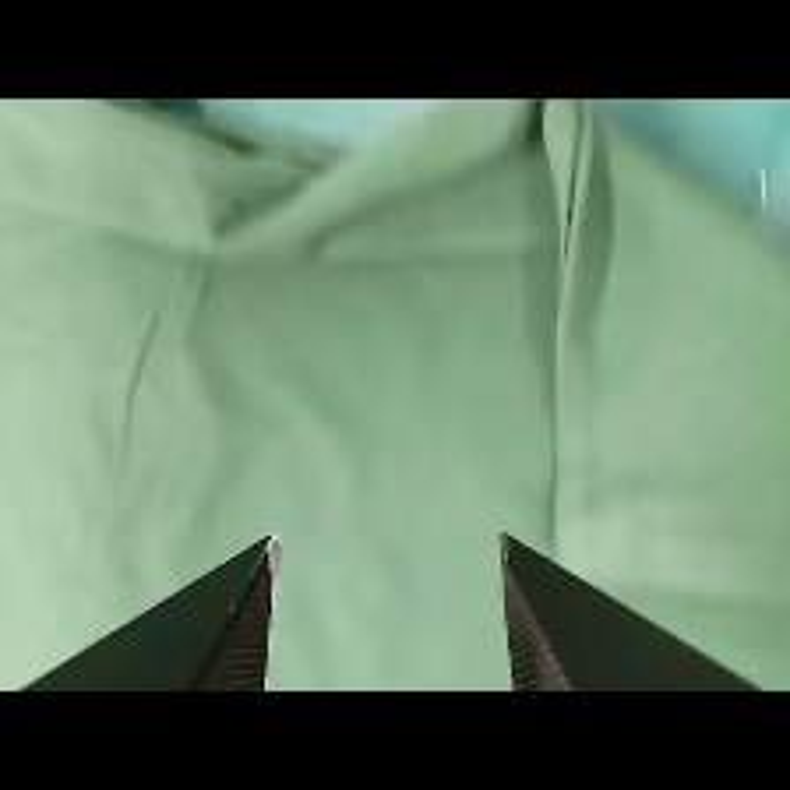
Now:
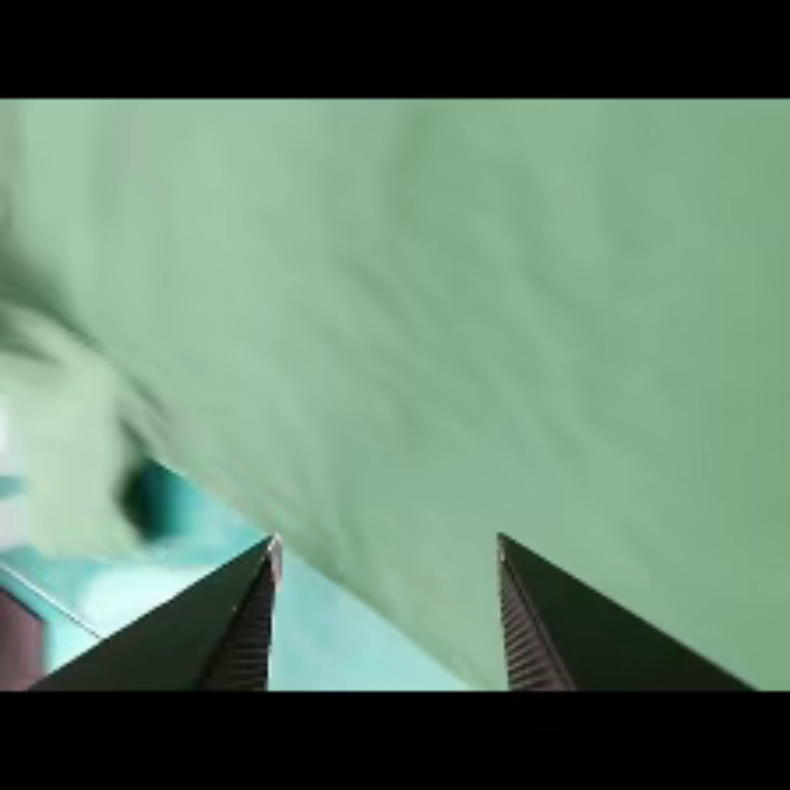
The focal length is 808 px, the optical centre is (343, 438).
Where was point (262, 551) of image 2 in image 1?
on the gripper
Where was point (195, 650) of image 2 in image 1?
on the gripper
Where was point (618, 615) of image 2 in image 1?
on the gripper
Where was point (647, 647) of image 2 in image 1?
on the gripper
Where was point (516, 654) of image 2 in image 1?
on the gripper
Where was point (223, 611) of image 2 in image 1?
on the gripper
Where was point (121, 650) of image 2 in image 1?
on the gripper
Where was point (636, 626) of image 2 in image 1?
on the gripper
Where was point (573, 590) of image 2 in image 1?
on the gripper
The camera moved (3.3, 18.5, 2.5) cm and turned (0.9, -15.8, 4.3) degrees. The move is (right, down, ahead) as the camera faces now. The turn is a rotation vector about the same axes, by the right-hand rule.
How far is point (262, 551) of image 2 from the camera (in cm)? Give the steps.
Same point in image 1: it moves with the camera, so can't triangulate
Depth by eye ≈ 15.7 cm
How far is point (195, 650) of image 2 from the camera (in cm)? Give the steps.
Same point in image 1: it moves with the camera, so can't triangulate
Depth by eye ≈ 11.7 cm
